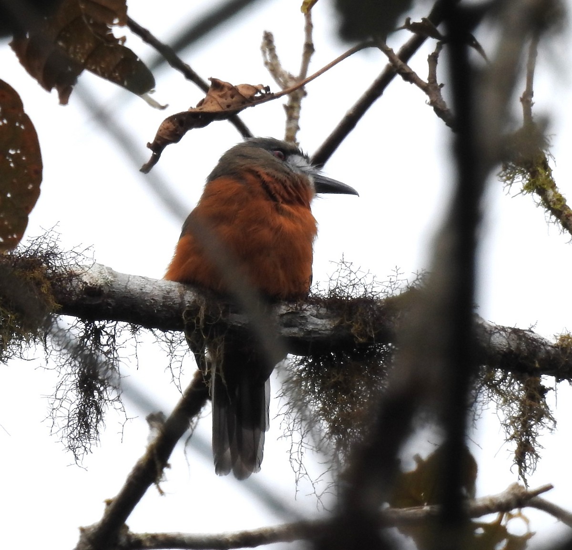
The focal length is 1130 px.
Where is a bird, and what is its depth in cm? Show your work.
Position in the image: (258, 261)
Endpoints: (226, 474), (265, 137)
Size in pixels = sqrt((265 - 226)^2 + (474 - 137)^2) = 339 px
Physical size ≈ 22.0 cm
Distance = focal length * physical size / size in pixels = 1130 * 22.0 / 339 = 73.3 cm
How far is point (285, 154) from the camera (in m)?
0.856
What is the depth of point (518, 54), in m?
0.343
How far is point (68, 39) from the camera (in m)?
0.422
